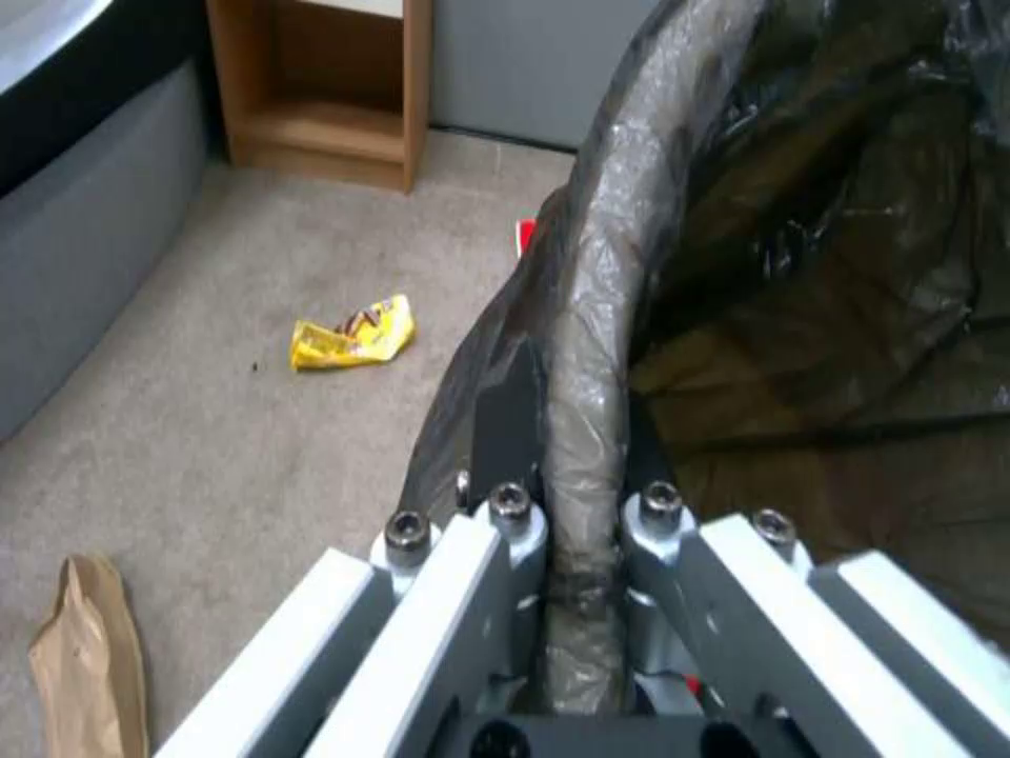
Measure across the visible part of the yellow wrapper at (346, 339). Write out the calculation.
Physical span ≈ 18.4 cm
Opposite edges: (290, 354), (414, 322)
Span in the image = √((414 - 290)² + (354 - 322)²) = 128 px
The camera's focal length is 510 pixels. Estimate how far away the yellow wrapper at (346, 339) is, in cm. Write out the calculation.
Depth = focal length · physical span / span in the image = 510 · 18.4 / 128 = 73.3 cm
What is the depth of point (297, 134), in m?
1.072
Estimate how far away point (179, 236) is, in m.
0.910
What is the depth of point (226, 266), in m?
0.874
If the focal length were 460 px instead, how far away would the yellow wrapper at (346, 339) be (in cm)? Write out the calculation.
Depth = focal length · physical span / span in the image = 460 · 18.4 / 128 = 66.1 cm
